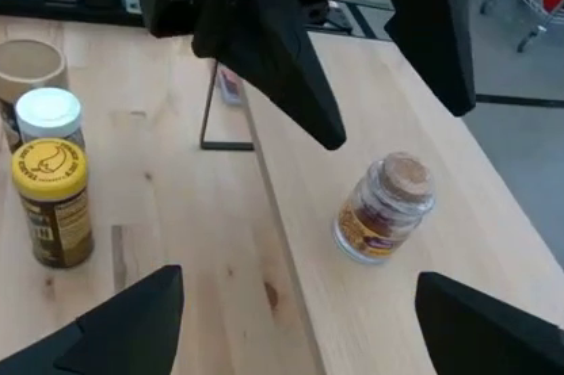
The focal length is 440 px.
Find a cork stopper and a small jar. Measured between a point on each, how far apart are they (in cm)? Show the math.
Cork stopper: pixel (404, 175), depth: about 22.8 cm
Small jar: pixel (389, 202), depth: about 22.7 cm
Offset in the image plane: about 1.6 cm
Depth offset = 22.8 - 22.7 = 0.1 cm
Distance = sqrt(offset in the image plane^2 + depth offset^2) = sqrt(1.6^2 + 0.1^2) = 1.6 cm
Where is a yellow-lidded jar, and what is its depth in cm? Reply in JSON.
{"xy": [49, 161], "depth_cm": 29.6}
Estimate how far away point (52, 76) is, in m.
0.344
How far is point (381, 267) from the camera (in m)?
0.263
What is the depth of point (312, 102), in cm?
17.4
